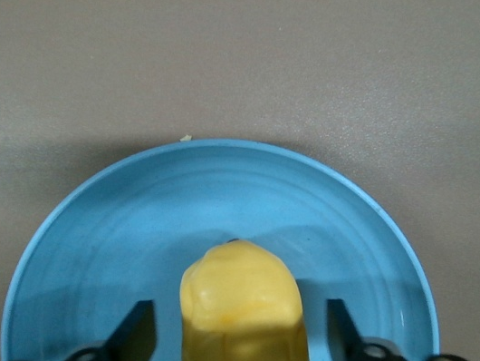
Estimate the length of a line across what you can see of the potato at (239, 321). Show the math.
Real span ≈ 4.4 cm
Edges: (182, 323), (303, 319)
Span in pixels = √((303 - 182)² + (323 - 319)²) = 121 px
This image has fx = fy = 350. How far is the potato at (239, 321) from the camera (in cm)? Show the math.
Depth = focal length × real span / span in pixels = 350 × 4.4 / 121 = 12.7 cm
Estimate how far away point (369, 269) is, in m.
0.163
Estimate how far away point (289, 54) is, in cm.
16.7
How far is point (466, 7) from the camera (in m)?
0.164
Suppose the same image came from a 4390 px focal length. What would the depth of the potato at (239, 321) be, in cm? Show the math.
Depth = focal length × real span / span in pixels = 4390 × 4.4 / 121 = 159.6 cm
